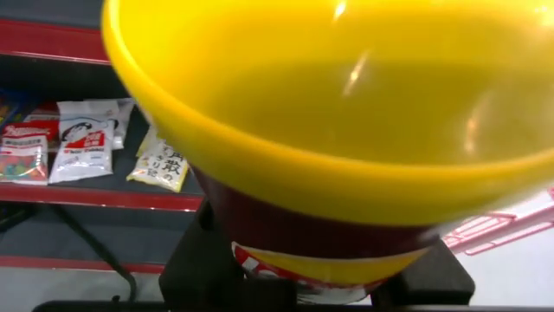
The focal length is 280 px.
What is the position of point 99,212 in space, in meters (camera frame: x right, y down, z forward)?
(-0.647, 0.204, 1.042)

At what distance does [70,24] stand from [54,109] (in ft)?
1.91

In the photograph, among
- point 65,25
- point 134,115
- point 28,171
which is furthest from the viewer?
point 134,115

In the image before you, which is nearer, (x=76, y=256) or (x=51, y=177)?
(x=51, y=177)

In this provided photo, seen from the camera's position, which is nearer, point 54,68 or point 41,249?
point 54,68

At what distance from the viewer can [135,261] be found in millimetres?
974

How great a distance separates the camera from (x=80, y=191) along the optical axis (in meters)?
0.68

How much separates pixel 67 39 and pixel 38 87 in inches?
24.06

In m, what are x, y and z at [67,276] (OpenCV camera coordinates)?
(-0.733, 0.419, 0.996)

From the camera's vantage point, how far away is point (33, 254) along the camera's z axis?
95.5 centimetres

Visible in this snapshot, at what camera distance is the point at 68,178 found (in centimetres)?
68.1

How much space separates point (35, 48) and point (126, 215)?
2.669 feet

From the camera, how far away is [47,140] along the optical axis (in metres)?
0.70

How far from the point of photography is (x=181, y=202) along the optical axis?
70.3 centimetres

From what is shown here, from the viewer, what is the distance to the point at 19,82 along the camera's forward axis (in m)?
0.79

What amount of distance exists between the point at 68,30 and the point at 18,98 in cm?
62.3

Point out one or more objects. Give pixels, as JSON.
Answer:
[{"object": "can", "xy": [346, 113]}]

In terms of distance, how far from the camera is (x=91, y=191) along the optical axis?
68.3 centimetres
